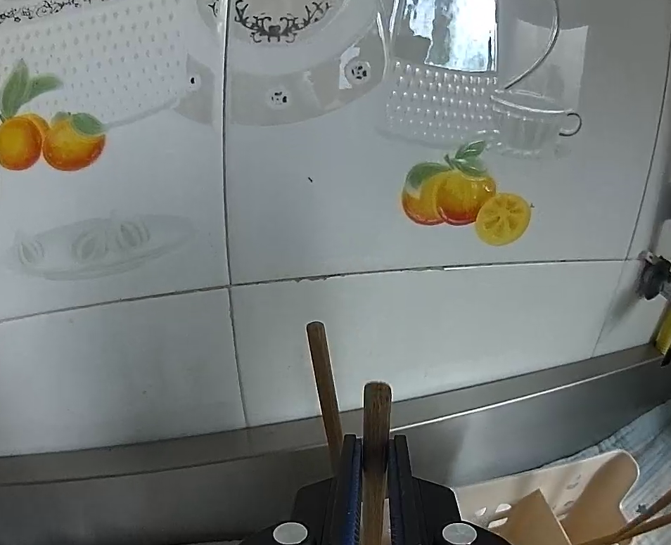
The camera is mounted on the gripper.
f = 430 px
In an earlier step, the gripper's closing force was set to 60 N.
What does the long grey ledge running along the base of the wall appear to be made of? It appears to be made of metal, possibly stainless steel.
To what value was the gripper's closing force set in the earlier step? 60 N
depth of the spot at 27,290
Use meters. Roughly 0.200 m from the viewpoint.
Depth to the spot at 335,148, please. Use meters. Approximately 0.224 m.
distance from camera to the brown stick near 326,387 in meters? Estimated at 0.176 m.
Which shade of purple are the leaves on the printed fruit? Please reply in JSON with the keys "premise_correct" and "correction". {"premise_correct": false, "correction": "The leaves on the printed fruit are green, not purple."}
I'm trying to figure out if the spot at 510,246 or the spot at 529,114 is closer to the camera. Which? The spot at 529,114.
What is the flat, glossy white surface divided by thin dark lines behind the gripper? It is a tiled wall with decorative printed designs.
